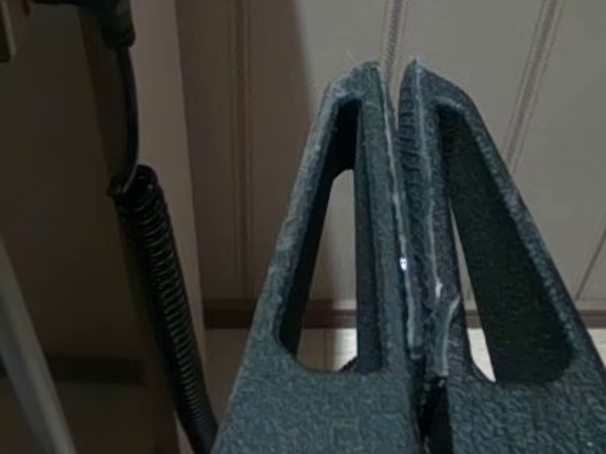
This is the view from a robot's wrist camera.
The real-world distance between pixel 547,122 and pixel 222,242 is approximately 15.2 inches.
The real-world distance between pixel 45,417 and pixel 546,80 is approximately 20.9 inches.
Of the two, pixel 222,242 and pixel 45,417, the one nearest the camera is pixel 45,417.
Pixel 546,80 lies at roughly 32.8 inches from the camera.
